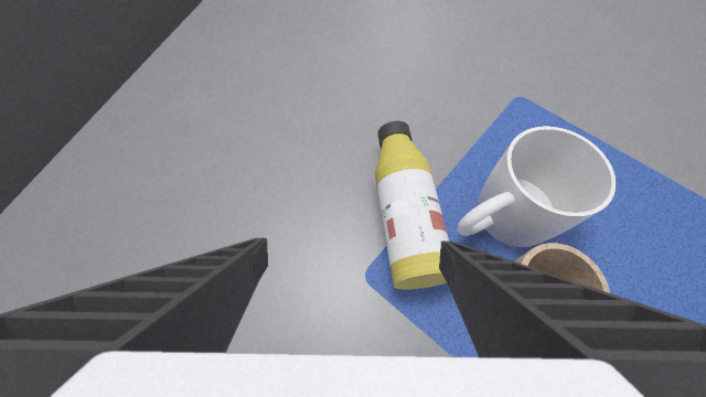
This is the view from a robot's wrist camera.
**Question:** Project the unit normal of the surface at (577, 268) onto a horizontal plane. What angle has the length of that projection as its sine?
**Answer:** 90 degrees

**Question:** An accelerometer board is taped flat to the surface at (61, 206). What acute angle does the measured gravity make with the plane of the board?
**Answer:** 90 degrees

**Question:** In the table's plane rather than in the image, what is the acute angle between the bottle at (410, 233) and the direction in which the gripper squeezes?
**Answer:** 82 degrees

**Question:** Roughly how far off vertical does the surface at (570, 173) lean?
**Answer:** 2 degrees

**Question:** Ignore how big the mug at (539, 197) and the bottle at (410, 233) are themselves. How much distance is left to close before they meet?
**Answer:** 0.9 centimetres

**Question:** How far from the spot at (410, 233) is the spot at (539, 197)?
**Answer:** 14.1 centimetres

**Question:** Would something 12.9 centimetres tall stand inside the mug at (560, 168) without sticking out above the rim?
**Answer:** no

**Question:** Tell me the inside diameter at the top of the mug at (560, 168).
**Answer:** 6.9 centimetres

